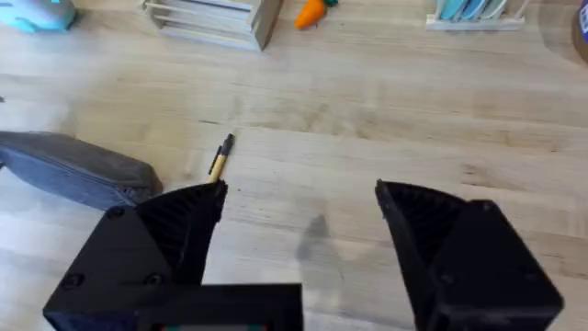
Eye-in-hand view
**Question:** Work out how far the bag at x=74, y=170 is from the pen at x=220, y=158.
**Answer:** 0.178 meters

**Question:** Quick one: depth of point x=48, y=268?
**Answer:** 0.474 meters

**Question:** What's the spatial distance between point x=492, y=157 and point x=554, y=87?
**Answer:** 0.130 meters

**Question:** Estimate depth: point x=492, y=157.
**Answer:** 0.429 meters

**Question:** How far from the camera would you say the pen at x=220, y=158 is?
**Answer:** 0.473 meters

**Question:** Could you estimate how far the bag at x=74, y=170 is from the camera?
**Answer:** 0.414 meters

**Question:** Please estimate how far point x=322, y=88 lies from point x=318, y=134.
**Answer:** 0.072 meters

